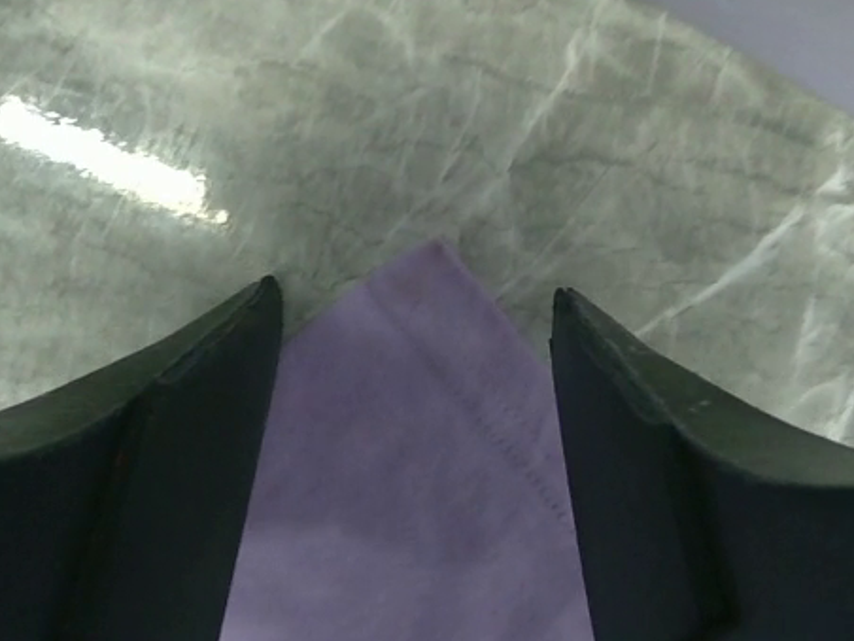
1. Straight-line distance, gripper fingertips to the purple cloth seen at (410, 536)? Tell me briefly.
The distance separating the purple cloth seen at (410, 536) from the fingertips is 0.055 meters.
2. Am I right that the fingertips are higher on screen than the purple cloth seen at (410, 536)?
Yes.
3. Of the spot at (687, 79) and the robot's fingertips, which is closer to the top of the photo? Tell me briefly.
The spot at (687, 79) is nearer the top of the photo than the robot's fingertips.
